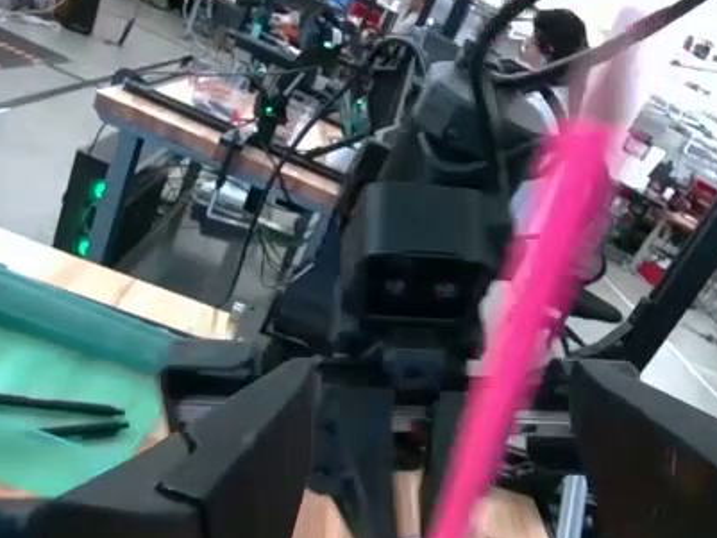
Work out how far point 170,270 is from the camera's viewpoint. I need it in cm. about 238.7 centimeters
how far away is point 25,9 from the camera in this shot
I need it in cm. about 499.5 centimeters
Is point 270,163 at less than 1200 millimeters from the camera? no
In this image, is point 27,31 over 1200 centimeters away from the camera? no
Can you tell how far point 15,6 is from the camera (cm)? about 494.6 centimeters
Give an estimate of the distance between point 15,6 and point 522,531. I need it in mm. about 5758 millimeters
